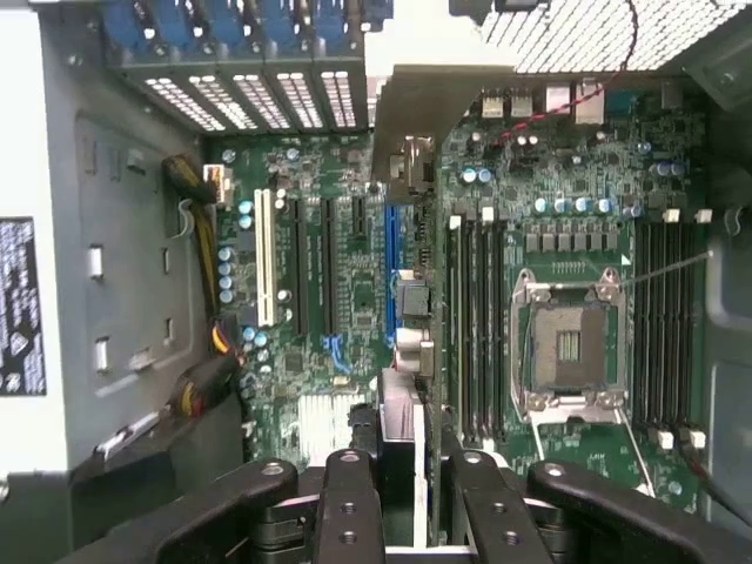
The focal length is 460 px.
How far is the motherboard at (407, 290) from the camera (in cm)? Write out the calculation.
Physical size ≈ 31.6 cm
Endpoints: (219, 284), (701, 301)
Size in pixels = √((701 − 219)² + (301 − 284)²) = 482 px
Depth = focal length × physical size ÷ size in pixels = 460 × 31.6 ÷ 482 = 30.2 cm
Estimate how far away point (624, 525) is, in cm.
8.6
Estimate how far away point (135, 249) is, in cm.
21.9
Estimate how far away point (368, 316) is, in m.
0.305
